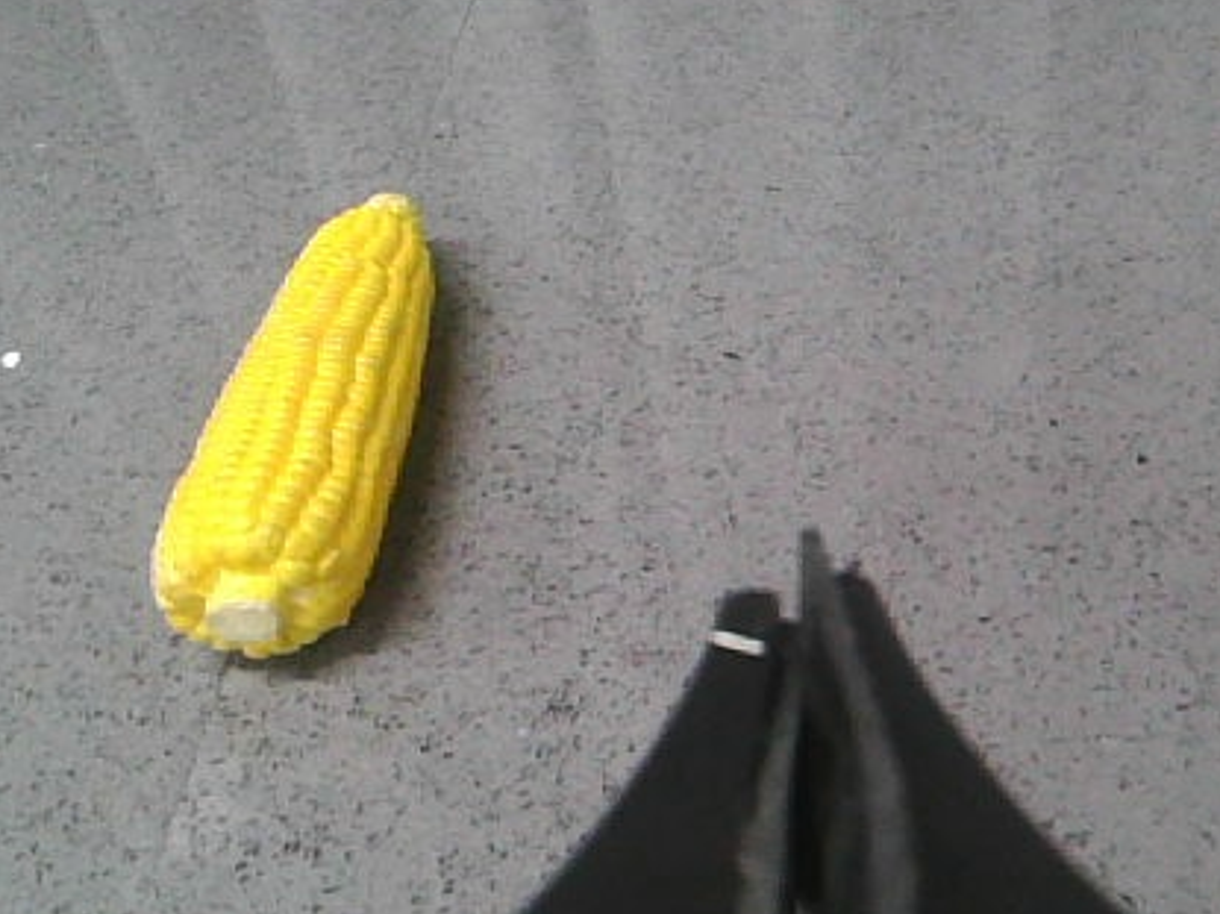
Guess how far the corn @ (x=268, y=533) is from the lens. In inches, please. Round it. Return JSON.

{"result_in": 13}

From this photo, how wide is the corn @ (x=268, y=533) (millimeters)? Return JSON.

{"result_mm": 48}

